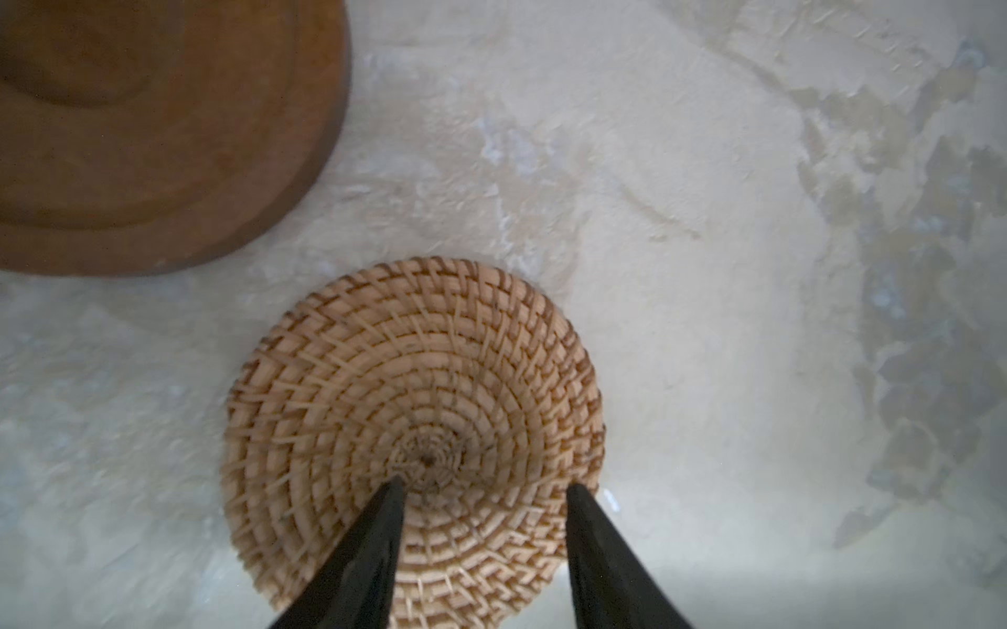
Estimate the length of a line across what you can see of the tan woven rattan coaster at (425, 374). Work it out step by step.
Actual size ~ 10.5 cm
Edges: (228, 425), (602, 459)
Size in the image = sqrt((602 - 228)**2 + (459 - 425)**2) = 376 px
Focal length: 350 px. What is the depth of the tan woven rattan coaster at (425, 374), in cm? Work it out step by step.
Distance = focal length * actual size / size in the image = 350 * 10.5 / 376 = 9.8 cm
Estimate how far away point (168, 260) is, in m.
0.08
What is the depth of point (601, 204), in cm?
11.1
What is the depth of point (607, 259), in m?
0.11
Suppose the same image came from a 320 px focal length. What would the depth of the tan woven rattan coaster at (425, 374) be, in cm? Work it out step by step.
Distance = focal length * actual size / size in the image = 320 * 10.5 / 376 = 8.9 cm
